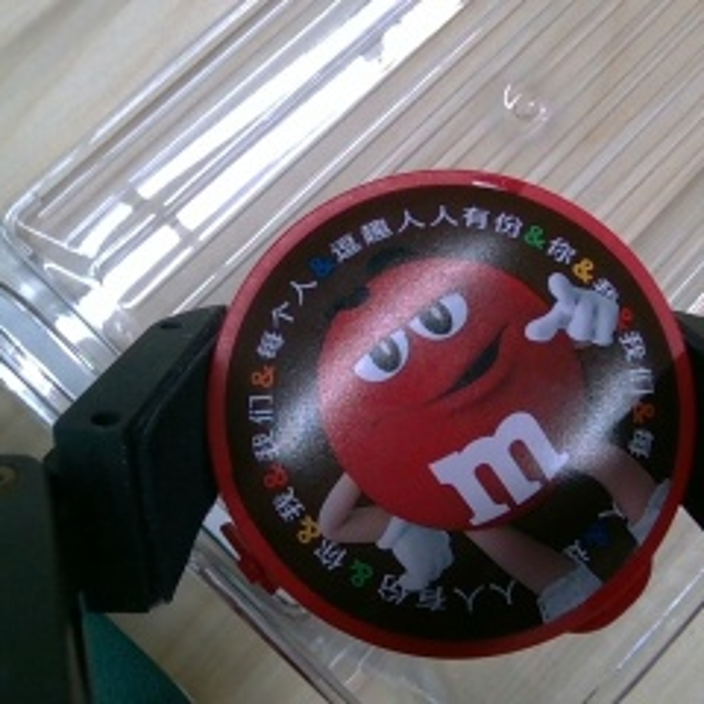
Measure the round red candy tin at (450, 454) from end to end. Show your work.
Actual size ≈ 6.1 cm
Edge pixels: (450, 171), (450, 655)
Size in the image = 655 − 171 = 484 px
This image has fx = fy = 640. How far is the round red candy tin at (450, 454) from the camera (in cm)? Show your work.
Distance = focal length × actual size / size in the image = 640 × 6.1 / 484 = 8.1 cm
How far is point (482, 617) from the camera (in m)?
0.078
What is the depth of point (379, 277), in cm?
8.3
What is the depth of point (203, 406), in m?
0.085
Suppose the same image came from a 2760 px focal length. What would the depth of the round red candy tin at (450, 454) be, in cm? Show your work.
Distance = focal length × actual size / size in the image = 2760 × 6.1 / 484 = 34.8 cm
